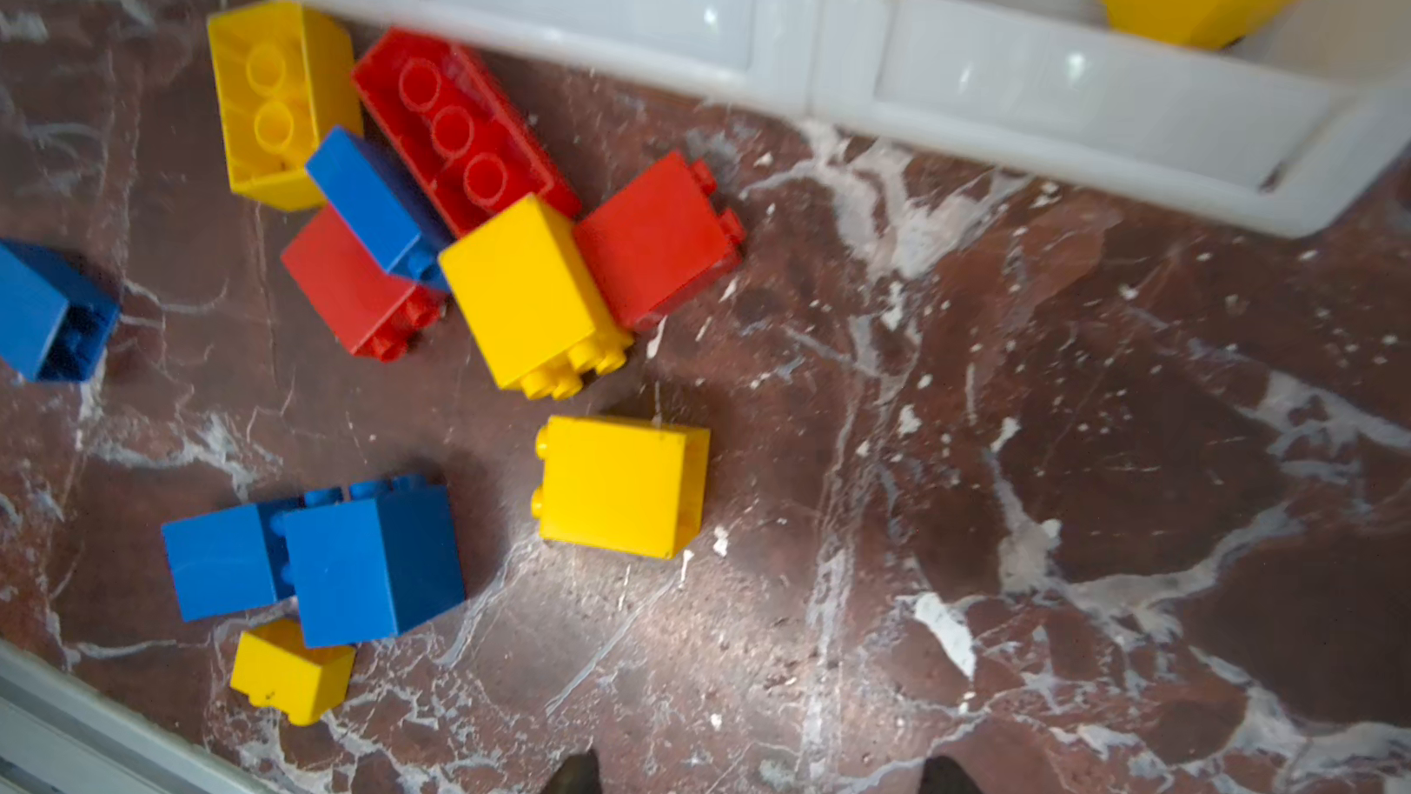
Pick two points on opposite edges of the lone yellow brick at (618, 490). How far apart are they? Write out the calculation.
Physical size ≈ 3.3 cm
Edge pixels: (612, 550), (626, 419)
Size in the image = √((626 − 612)² + (550 − 419)²) = 132 px
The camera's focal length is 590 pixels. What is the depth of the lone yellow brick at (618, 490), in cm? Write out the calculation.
Distance from the camera = focal length × physical size / size in the image = 590 × 3.3 / 132 = 14.8 cm
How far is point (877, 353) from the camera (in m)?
0.177
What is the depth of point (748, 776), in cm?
19.1
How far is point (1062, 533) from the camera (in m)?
0.173
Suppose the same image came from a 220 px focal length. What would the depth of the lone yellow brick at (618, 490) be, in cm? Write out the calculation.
Distance from the camera = focal length × physical size / size in the image = 220 × 3.3 / 132 = 5.5 cm
